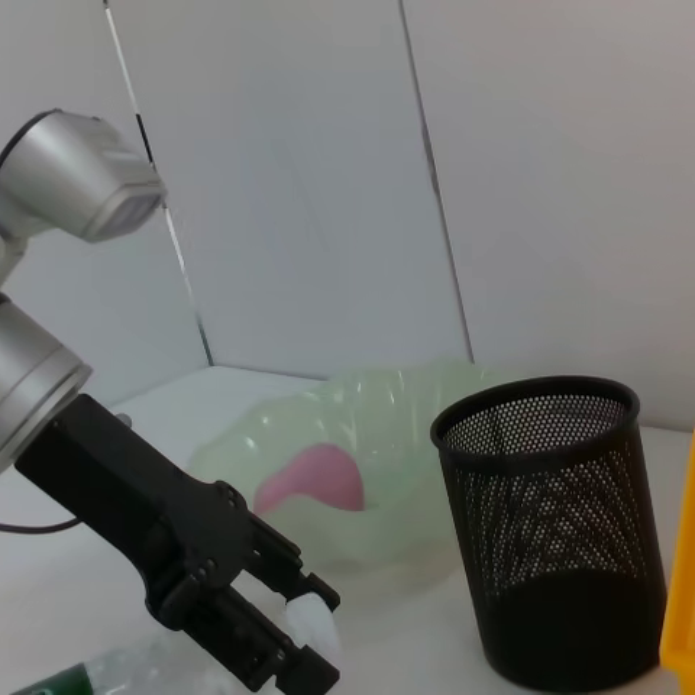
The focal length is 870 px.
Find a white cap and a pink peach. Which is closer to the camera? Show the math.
White cap: pixel (314, 626), depth ≈ 34.5 cm
Pink peach: pixel (312, 477), depth ≈ 49.8 cm
Depths: 34.5 < 49.8
Answer: white cap
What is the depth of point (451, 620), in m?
0.408
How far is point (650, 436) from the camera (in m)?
0.551
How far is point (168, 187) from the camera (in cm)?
95.1
